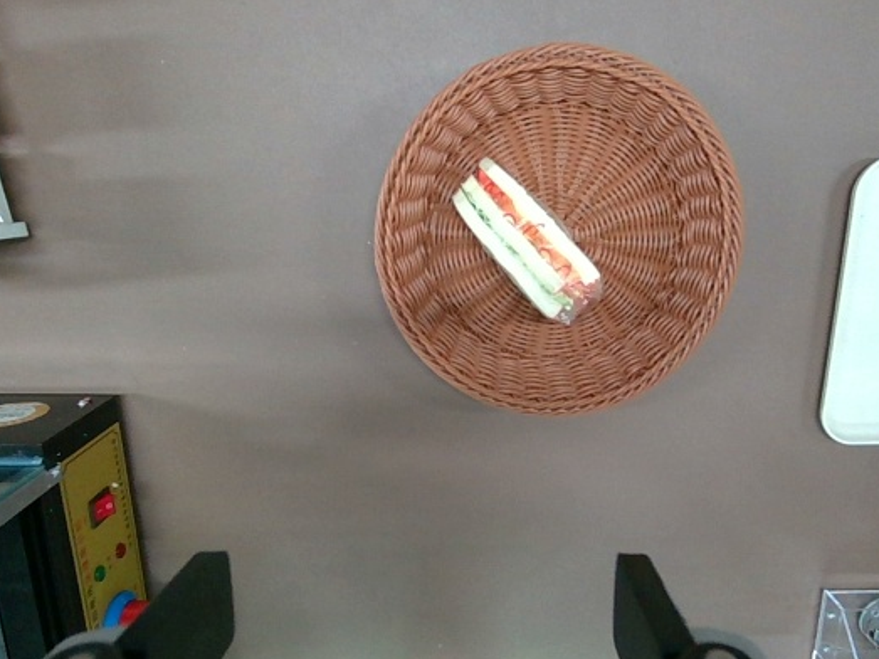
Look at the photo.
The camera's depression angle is 76 deg.
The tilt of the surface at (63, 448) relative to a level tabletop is 89 deg.
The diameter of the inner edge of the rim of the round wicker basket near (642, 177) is 28 cm.
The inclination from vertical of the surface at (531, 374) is 46 deg.
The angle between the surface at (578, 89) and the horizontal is 61 deg.
